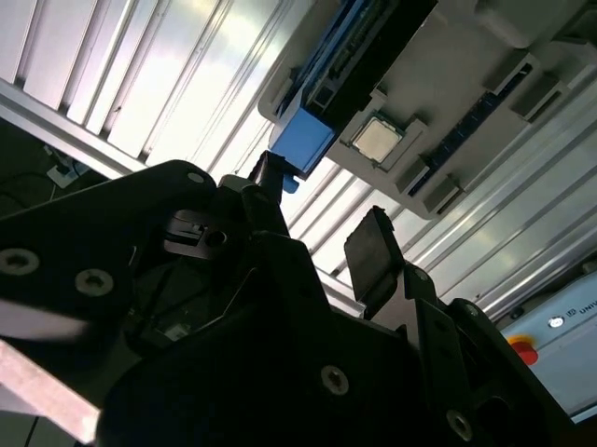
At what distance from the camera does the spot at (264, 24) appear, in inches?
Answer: About 11.8 in.
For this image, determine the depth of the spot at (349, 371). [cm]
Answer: About 6.7 cm.
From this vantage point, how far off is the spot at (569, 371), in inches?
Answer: About 17.7 in.
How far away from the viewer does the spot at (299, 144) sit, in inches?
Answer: About 7.2 in.
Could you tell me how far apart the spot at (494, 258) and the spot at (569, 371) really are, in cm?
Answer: About 18.7 cm.
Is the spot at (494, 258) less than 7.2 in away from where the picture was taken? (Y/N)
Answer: N.
